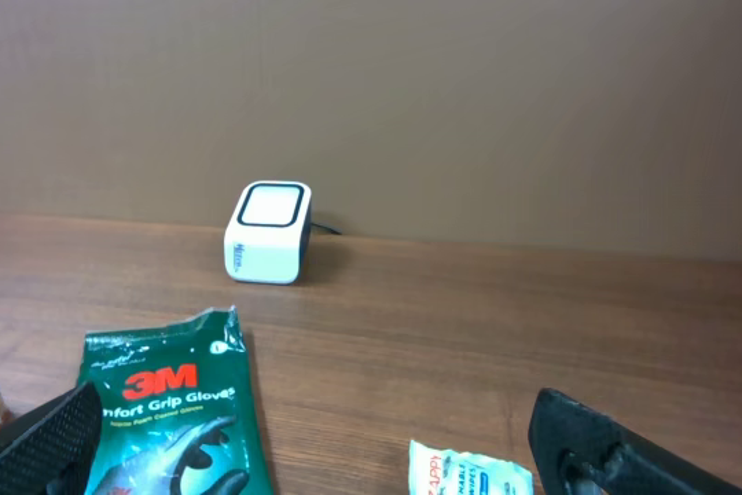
Prompt: lateral offset of the teal packet at (169, 371) from the gripper fingers?
Response: left 12.0 cm

Prompt: Depth estimate for the teal packet at (169, 371), please.
Response: 35.9 cm

